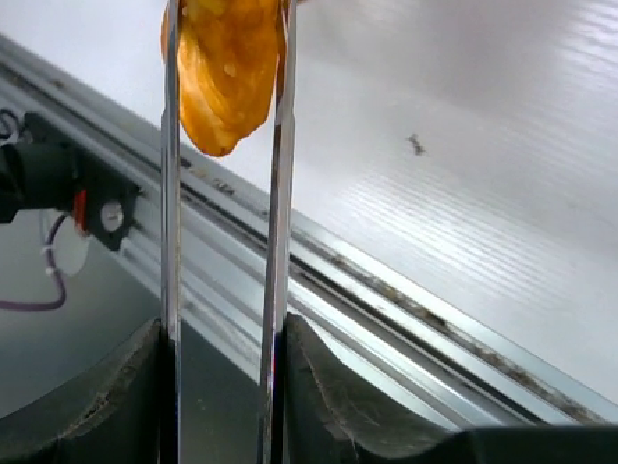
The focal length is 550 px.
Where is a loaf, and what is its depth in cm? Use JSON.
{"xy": [226, 32], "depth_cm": 17.2}
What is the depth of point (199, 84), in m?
0.186
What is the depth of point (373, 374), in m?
0.345
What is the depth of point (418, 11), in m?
0.295
